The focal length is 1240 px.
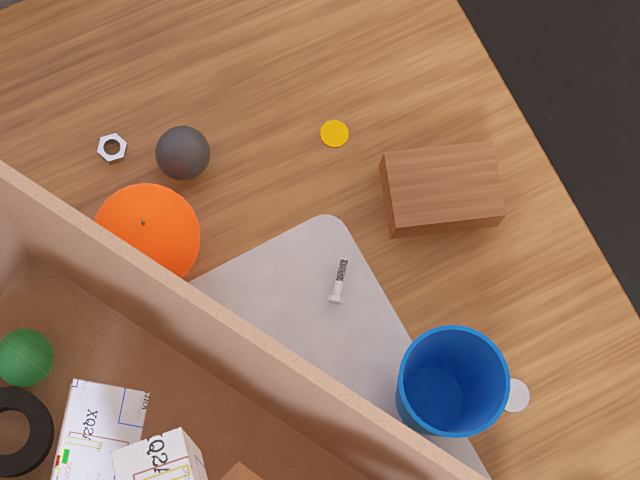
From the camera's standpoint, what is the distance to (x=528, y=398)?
88.7 cm

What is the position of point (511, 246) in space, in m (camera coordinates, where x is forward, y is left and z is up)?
(0.917, -0.142, -0.005)

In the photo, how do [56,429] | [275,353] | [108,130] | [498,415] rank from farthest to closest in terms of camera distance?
[108,130] > [56,429] > [498,415] > [275,353]

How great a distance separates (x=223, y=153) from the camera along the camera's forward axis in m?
0.917

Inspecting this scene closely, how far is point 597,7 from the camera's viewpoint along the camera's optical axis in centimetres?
173.2

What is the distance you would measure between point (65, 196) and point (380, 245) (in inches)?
9.15

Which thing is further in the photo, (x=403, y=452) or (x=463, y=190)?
(x=463, y=190)

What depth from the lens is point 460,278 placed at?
90.7cm

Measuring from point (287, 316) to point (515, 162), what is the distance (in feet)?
0.689

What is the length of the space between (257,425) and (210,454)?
38 mm

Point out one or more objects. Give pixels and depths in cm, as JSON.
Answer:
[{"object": "coin", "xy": [517, 396], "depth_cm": 88.6}]

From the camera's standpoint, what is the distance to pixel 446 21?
0.958 meters

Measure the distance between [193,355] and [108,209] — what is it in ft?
0.376

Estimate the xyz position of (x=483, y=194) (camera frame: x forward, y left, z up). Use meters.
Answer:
(0.892, -0.118, 0.033)

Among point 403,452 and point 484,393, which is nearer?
point 403,452

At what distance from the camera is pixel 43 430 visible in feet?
2.735

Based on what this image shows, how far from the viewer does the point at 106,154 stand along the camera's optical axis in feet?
2.949

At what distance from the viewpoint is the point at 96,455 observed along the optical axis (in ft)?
2.298
